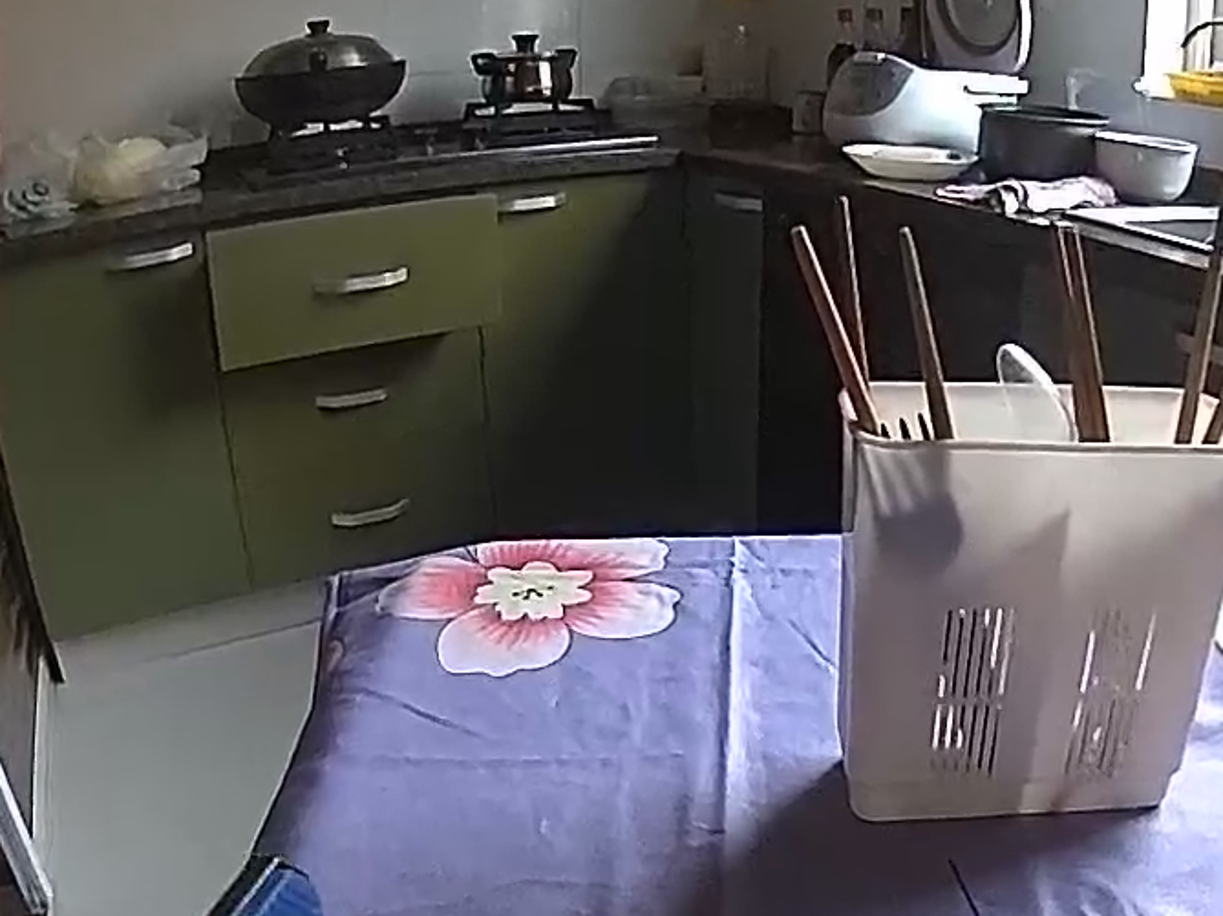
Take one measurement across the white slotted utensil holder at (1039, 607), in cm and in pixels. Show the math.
True size ≈ 16.7 cm
Edges: (1045, 815), (1052, 391)
Size in the image = √((1052 - 1045)² + (815 - 391)²) = 424 px
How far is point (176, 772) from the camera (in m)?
1.56
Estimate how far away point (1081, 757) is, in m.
0.42
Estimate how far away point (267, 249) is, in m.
1.58
